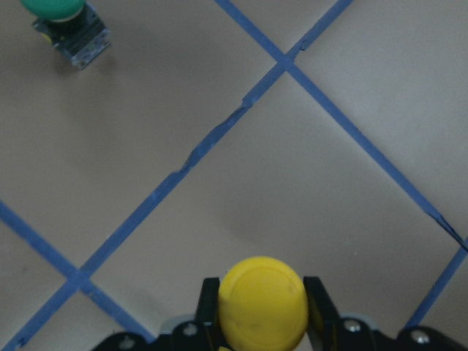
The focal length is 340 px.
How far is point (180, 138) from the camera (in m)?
0.266
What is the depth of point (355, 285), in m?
0.284
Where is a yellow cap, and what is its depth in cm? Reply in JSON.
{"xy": [264, 311], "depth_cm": 13.6}
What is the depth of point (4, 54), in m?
0.245
